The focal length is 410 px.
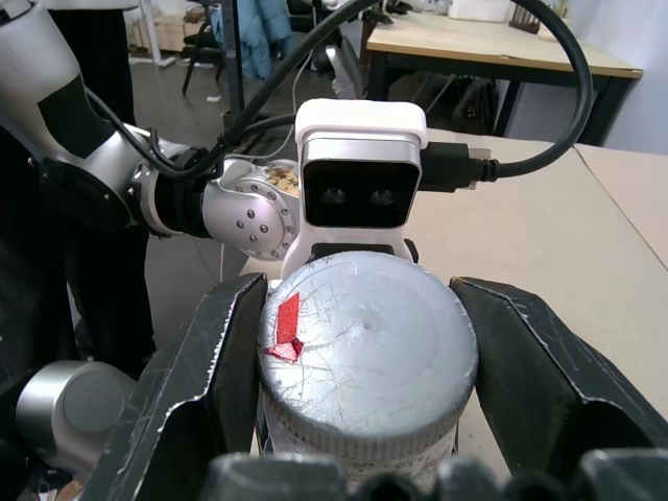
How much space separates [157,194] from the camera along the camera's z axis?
0.28 meters

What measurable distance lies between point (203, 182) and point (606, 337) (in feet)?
1.07

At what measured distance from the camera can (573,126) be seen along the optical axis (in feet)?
0.50

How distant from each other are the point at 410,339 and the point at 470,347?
0.01 m

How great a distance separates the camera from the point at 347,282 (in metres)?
0.09

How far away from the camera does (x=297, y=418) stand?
75 millimetres

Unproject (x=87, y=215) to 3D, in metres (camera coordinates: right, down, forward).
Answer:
(-0.172, -0.022, 0.292)

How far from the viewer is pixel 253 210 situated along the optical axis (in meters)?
0.27

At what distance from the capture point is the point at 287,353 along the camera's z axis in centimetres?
8.3

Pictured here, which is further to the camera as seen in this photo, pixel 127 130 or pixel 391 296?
pixel 127 130

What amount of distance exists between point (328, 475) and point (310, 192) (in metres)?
0.11

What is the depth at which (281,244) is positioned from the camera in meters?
0.28

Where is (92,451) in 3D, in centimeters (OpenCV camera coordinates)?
(-19.7, 17.2, 33.9)

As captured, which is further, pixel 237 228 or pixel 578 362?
pixel 237 228

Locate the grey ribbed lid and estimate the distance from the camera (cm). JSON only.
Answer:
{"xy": [365, 333], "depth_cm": 8.4}

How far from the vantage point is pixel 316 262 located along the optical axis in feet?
0.33

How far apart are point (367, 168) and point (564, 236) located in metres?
0.39

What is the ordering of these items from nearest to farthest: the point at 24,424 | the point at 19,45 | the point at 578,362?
the point at 578,362
the point at 19,45
the point at 24,424
